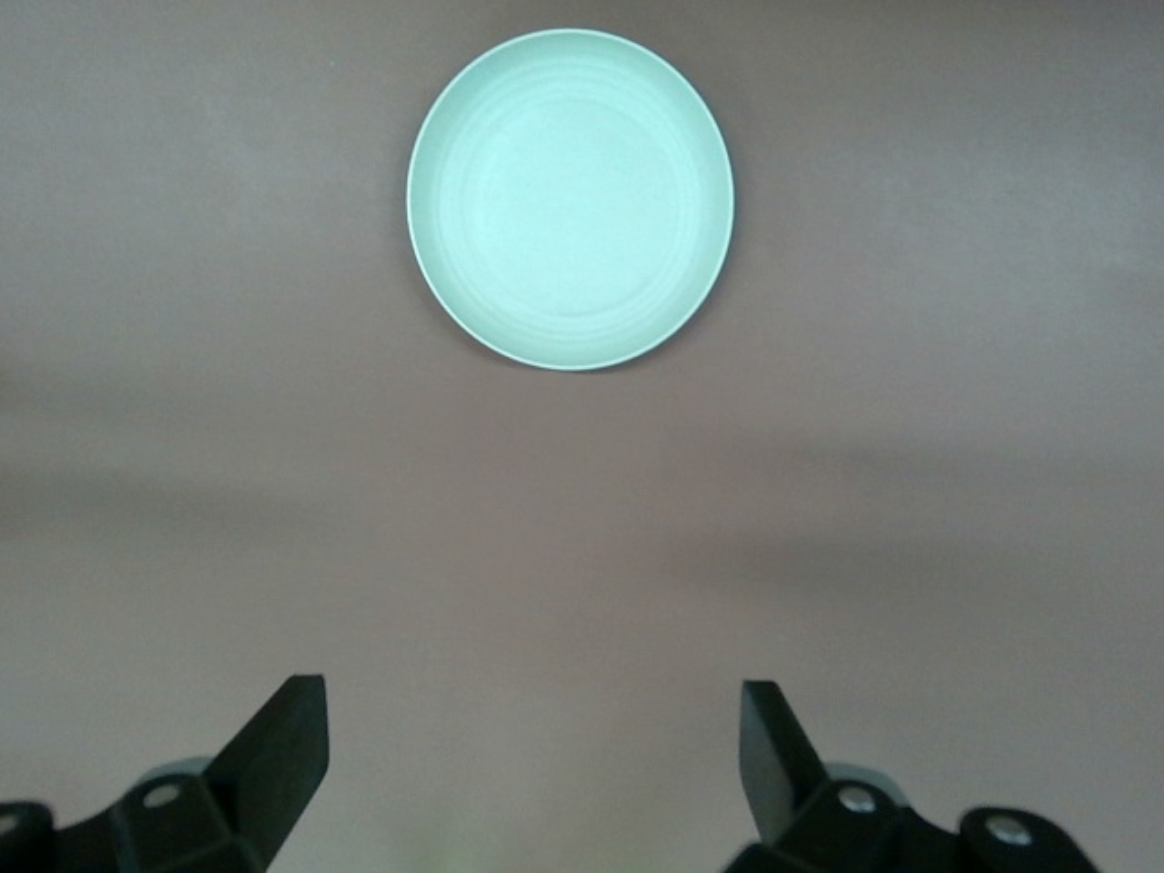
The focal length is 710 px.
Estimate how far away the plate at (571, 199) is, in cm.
49.4
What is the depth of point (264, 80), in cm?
48.7
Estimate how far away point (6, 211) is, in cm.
50.5
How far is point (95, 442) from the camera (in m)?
0.542
